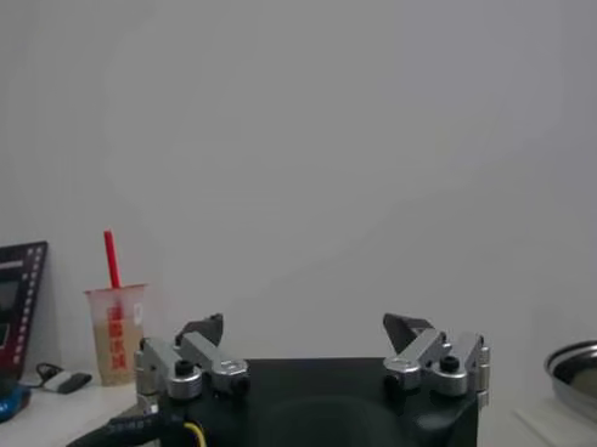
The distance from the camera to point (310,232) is 26.4 inches.
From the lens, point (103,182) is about 28.5 inches away.
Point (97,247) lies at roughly 28.4 inches from the camera.
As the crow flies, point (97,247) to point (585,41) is 34.7 inches.
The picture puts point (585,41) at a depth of 24.9 inches.
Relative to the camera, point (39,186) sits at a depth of 29.2 inches.
